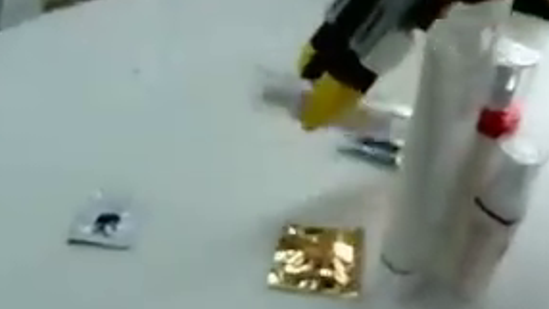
Question: Does the gold foil packet at (x=317, y=258) measure less than 3 centimeters from side to side?
Answer: No

Question: What depth would a depth sensor at the camera report for the white table at (x=164, y=192)?
Answer: 32.6 centimeters

